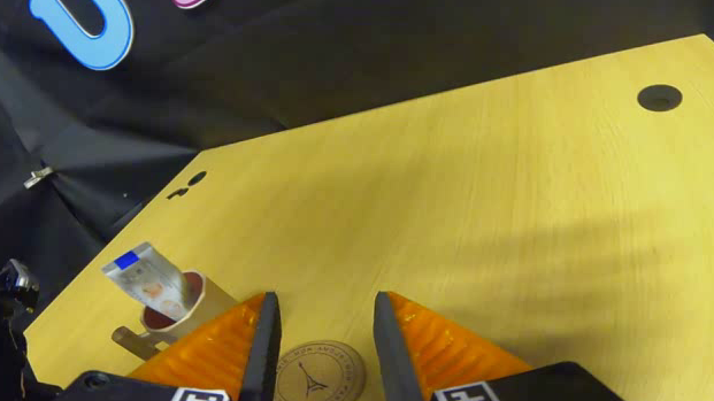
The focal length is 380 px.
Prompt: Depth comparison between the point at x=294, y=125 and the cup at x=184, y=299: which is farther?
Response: The point at x=294, y=125, it's more distant.

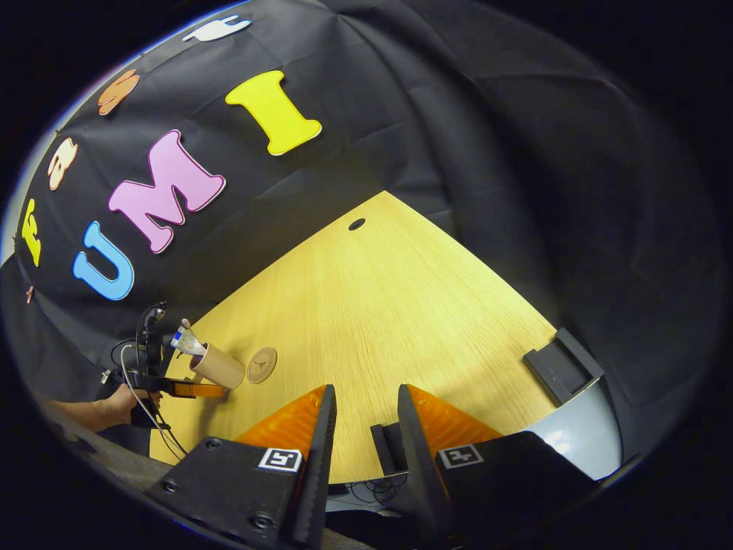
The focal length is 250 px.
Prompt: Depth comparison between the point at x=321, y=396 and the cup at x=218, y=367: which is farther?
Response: The cup at x=218, y=367, it's more distant.

